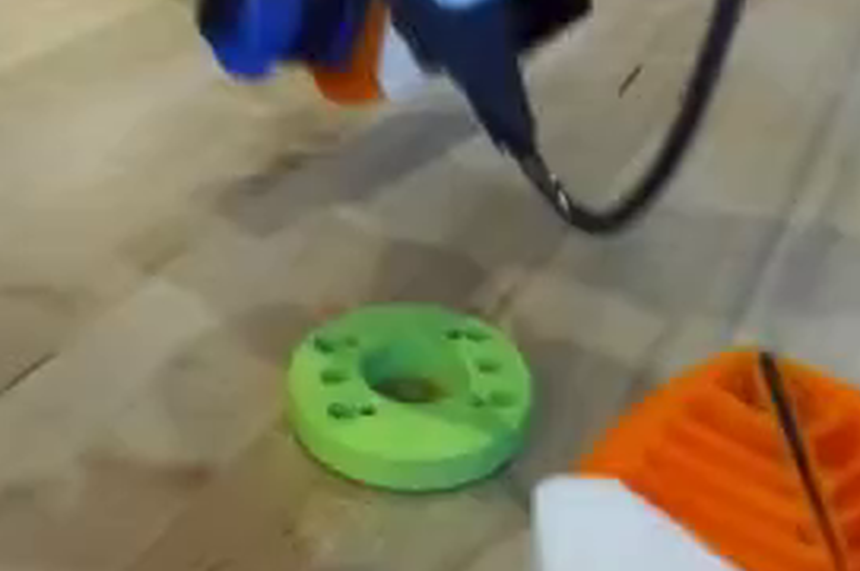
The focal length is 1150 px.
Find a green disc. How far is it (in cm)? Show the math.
Location: (410, 385)
Edge pixels: (290, 398), (531, 398)
Span in the image = 531 - 290 = 241 px
Physical span ≈ 8.5 cm
Depth = focal length * physical span / span in the image = 1150 * 8.5 / 241 = 40.6 cm
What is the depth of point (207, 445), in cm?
40.3
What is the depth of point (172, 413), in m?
0.414
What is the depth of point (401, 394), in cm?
43.0
